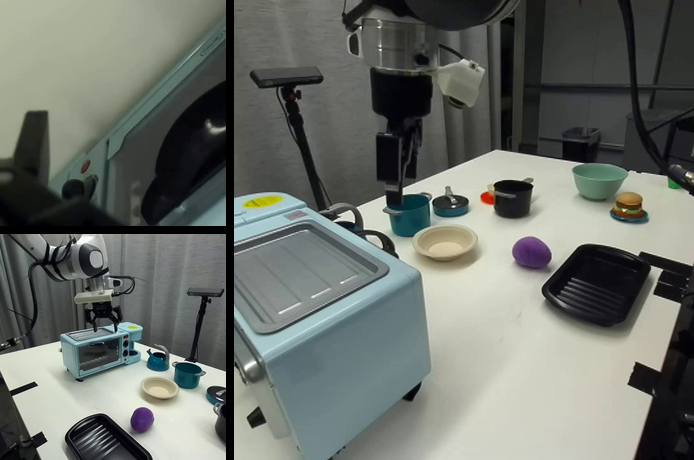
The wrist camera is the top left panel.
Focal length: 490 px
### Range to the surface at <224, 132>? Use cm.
24.5cm from the camera.

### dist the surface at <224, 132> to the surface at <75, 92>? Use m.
About 0.228m.

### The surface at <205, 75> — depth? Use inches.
Around 14.0in.

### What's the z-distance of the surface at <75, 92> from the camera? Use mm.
454mm.

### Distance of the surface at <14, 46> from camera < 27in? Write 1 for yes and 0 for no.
1

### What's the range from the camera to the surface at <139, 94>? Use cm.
It's 45.5cm away.

